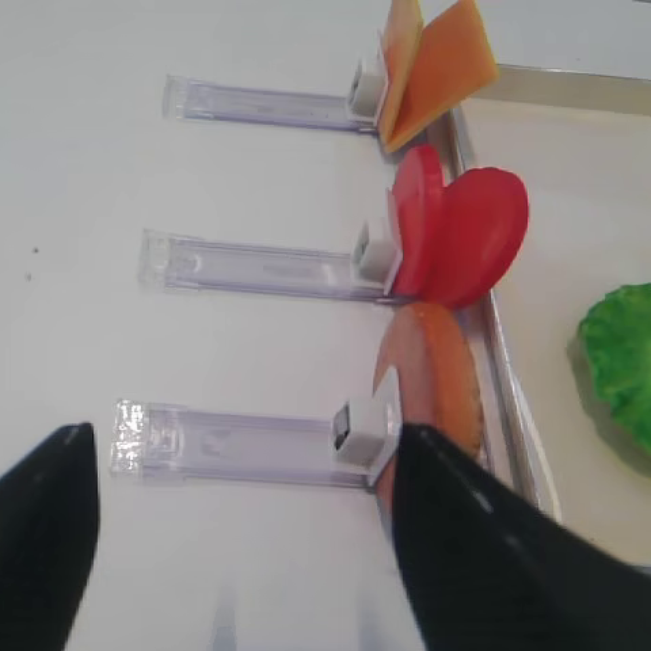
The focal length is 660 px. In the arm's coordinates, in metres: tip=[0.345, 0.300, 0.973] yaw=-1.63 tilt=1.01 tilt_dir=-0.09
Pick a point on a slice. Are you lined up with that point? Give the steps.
Slice: pixel (423, 345)
Going straight down, the gripper lands at: (220, 642)
Error right in the image ≈ 0.077 m
Error up in the image ≈ 0.089 m
Image right, in the arm's axes = (cos(yaw), sin(yaw)) = (cos(-1.63), sin(-1.63)) = (-0.059, -0.998)
Image up, in the arm's axes = (-sin(yaw), cos(yaw)) = (0.998, -0.059)
Move = error right × image right + error up × image up = 0.077 × (-0.059, -0.998) + 0.089 × (0.998, -0.059) = (0.084, -0.082) m
Target = tip + move = (0.345, 0.300) + (0.084, -0.082) = (0.429, 0.218) m
Length of the move = √(0.084² + (-0.082)²) = 0.117 m
Lined up (within 0.02 m)? 0.117 ≥ 0.02, so no
